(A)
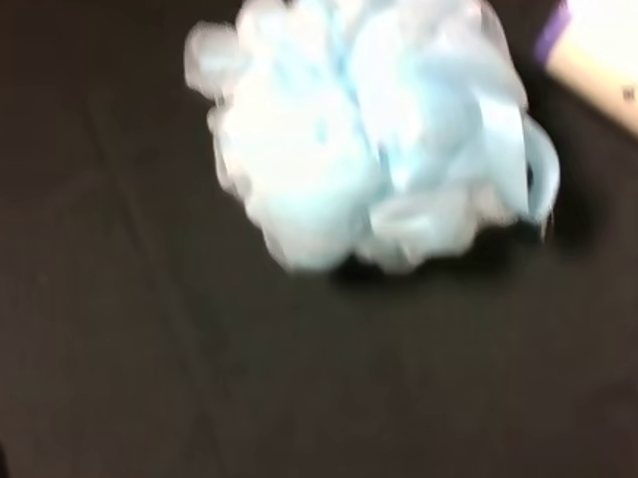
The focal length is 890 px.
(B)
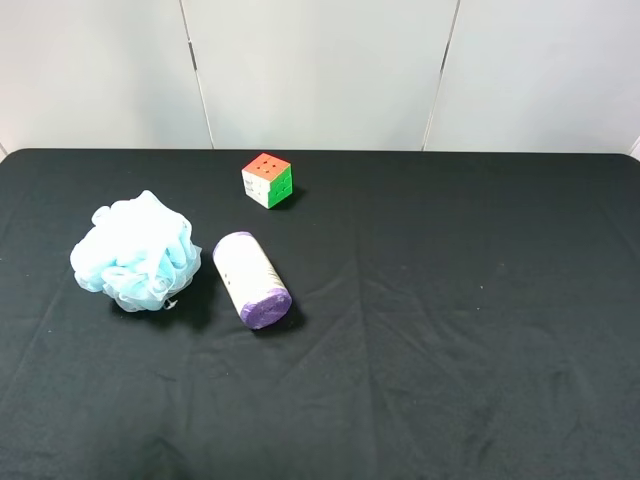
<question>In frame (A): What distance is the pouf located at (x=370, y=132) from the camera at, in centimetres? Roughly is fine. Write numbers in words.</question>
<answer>Thirty-seven centimetres.</answer>
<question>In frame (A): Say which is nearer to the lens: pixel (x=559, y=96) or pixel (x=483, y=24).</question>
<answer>Pixel (x=483, y=24).</answer>
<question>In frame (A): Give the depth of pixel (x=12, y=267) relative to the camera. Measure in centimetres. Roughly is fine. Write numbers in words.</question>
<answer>Forty-six centimetres.</answer>
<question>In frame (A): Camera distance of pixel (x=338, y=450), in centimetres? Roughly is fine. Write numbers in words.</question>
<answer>Forty-two centimetres.</answer>
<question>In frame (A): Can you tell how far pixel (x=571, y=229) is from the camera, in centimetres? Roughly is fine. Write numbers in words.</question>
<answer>Forty-four centimetres.</answer>
